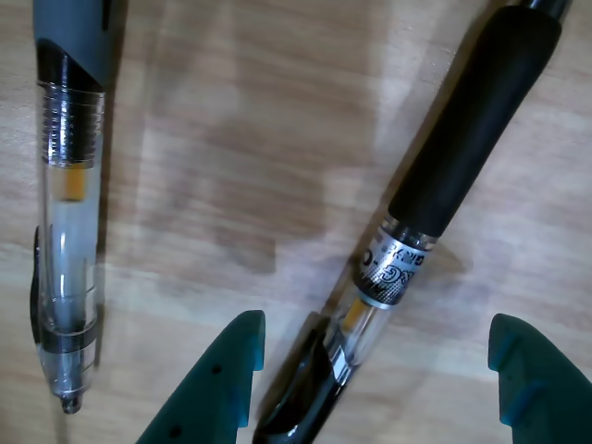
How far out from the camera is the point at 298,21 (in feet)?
0.337

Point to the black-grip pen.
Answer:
(462, 139)
